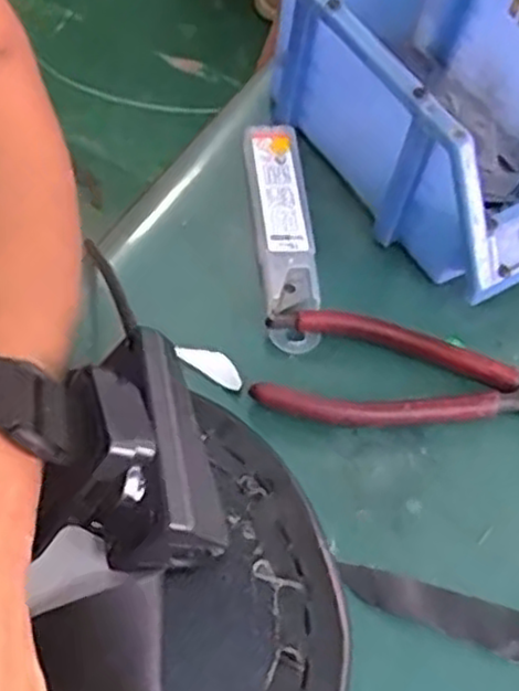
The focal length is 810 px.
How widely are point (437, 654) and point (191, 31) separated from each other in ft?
5.643

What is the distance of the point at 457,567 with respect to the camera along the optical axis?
1.021 feet

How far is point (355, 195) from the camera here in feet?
1.384

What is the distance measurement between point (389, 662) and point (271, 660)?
0.234 ft

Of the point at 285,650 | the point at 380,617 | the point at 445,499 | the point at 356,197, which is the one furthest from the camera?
the point at 356,197

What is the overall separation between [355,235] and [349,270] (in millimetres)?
18

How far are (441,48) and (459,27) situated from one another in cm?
1.6

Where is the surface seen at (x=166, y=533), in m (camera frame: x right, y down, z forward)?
(-0.026, 0.052, 0.218)

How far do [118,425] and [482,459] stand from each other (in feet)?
0.605

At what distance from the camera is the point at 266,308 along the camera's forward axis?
0.369 metres

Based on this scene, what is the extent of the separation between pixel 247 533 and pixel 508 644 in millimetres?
114

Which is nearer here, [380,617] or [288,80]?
[380,617]

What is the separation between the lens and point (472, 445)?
34.6 centimetres

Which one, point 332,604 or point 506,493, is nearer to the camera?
point 332,604

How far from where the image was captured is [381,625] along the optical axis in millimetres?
292

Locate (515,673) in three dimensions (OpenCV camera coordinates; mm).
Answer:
(93, 120, 288)

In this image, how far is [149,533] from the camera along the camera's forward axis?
220 millimetres

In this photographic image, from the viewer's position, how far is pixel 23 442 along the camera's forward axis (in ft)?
0.668

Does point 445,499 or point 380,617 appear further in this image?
point 445,499

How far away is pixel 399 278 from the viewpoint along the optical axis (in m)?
0.396

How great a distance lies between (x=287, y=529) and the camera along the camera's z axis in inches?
10.13

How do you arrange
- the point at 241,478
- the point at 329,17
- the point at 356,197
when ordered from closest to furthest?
the point at 241,478 → the point at 329,17 → the point at 356,197

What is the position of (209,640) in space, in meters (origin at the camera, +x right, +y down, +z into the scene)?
(-0.015, 0.089, 0.233)
